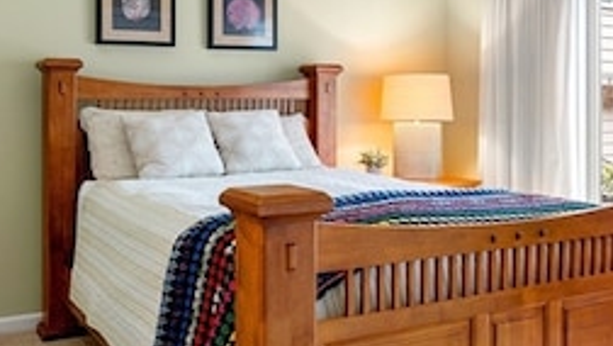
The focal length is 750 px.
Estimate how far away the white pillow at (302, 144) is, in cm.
396.3
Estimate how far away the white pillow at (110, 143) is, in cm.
349.4
